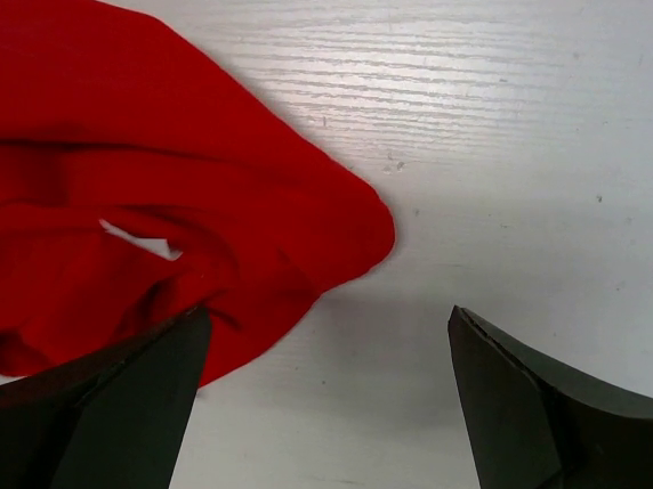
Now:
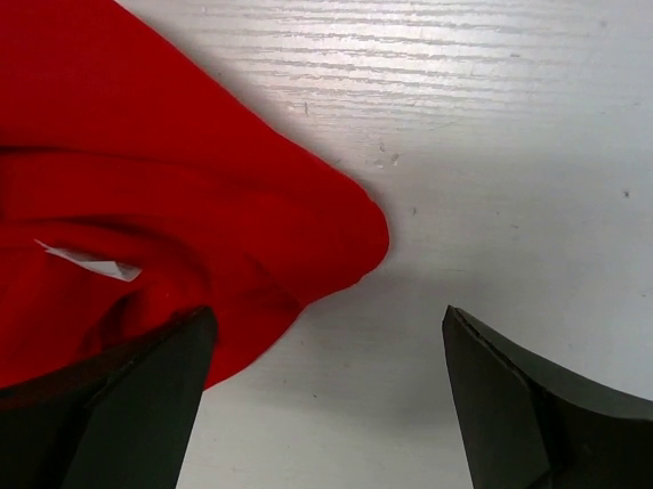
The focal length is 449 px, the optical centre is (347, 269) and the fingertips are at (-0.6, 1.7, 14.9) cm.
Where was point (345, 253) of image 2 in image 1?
[357, 245]
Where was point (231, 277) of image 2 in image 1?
[257, 264]
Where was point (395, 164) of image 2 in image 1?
[400, 171]
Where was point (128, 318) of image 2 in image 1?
[157, 305]
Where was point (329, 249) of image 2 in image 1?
[343, 240]
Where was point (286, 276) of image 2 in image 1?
[306, 263]
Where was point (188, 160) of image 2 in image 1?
[228, 159]
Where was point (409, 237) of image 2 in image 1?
[412, 236]
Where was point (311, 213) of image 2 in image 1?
[329, 208]
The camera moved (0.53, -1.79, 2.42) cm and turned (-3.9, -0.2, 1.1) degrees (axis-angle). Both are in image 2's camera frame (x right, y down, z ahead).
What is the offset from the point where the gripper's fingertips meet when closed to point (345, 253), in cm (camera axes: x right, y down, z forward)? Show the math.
In image 1: (357, 245)
Lens distortion: small
Without the rotation = (357, 245) rotated by (3.9, 0.2, -1.1) degrees = (358, 214)
Disparity in y = 214 - 253 = -39 px
Pixels from centre = 214 - 269 = -55 px
Depth = (focal length * move down - pixels from centre * move ahead) / disparity = (449 * (-1.79) - (-55) * 2.42) / (-39) = (-803.71 - (-133.1)) / (-39) = -670.61 / (-39) = 17.2 cm
Right of the camera = (x - centre x) * depth / focal length = (345 - 347) * 17.2 / 449 = -0.1 cm
Down from the camera = (y - centre y) * depth / focal length = (253 - 269) * 17.2 / 449 = -0.6 cm
Offset = (right, down, depth) - fingertips = (-0.1, -0.6, 17.2) - (-0.6, 1.7, 14.9) = (0.5, -2.3, 2.3) cm
If I closed now, would that point be between the fingertips? no
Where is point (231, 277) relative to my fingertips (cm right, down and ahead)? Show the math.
In image 1: (257, 264)
Lens distortion: small
Without the rotation = (257, 264) rotated by (3.9, 0.2, -1.1) degrees = (258, 235)
Disparity in y = 235 - 277 = -42 px
Pixels from centre = 235 - 269 = -34 px
Depth = (focal length * move down - pixels from centre * move ahead) / disparity = (449 * (-1.79) - (-34) * 2.42) / (-42) = (-803.71 - (-82.28)) / (-42) = -721.43 / (-42) = 17.2 cm
Right of the camera = (x - centre x) * depth / focal length = (231 - 347) * 17.2 / 449 = -4.4 cm
Down from the camera = (y - centre y) * depth / focal length = (277 - 269) * 17.2 / 449 = 0.3 cm
Offset = (right, down, depth) - fingertips = (-4.4, 0.3, 17.2) - (-0.6, 1.7, 14.9) = (-3.8, -1.4, 2.3) cm
If I closed now, would that point be between the fingertips? no
